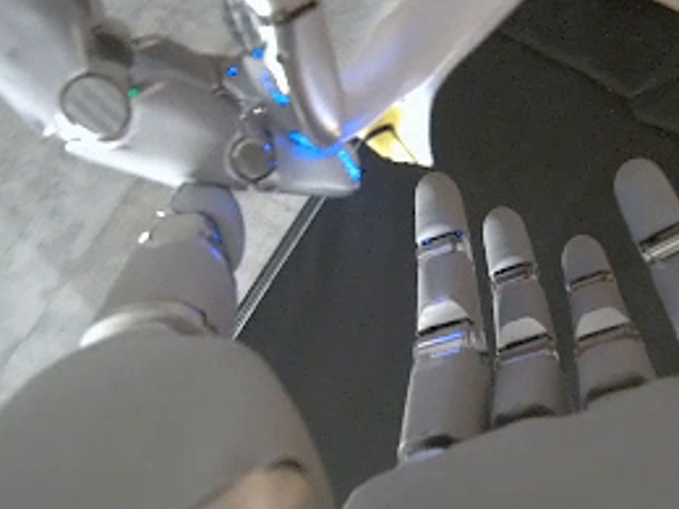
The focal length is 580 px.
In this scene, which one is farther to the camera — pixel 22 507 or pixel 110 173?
pixel 110 173

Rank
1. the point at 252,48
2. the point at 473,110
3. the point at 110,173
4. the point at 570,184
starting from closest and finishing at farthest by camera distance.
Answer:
the point at 252,48
the point at 570,184
the point at 473,110
the point at 110,173

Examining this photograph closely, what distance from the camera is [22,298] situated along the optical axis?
912 millimetres

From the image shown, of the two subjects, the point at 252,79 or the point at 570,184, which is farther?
the point at 570,184

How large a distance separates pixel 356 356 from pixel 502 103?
0.358 m

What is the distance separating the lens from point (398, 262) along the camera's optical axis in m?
0.772

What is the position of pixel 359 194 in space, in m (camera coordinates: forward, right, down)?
(0.877, 0.035, -0.081)

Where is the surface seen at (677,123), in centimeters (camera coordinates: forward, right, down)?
(55.5, 34.9, -12.4)

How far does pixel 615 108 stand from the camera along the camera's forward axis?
614 mm

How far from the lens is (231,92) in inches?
5.74

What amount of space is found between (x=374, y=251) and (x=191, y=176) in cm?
67.4

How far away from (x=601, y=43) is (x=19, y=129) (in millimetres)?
712

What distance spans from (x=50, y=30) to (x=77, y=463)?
10.1cm

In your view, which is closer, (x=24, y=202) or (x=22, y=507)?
(x=22, y=507)

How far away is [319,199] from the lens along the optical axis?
937 mm

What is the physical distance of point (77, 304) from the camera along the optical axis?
37.50 inches

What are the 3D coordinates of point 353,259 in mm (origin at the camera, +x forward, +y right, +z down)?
(836, 26, 8)

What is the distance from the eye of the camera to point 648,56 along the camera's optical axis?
23.77 inches

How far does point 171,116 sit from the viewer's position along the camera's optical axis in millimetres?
138

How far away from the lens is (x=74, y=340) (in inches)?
38.73

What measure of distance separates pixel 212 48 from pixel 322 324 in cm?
37.4

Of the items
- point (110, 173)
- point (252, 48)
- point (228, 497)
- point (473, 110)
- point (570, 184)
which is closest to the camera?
point (228, 497)

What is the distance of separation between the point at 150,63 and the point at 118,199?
79.4cm
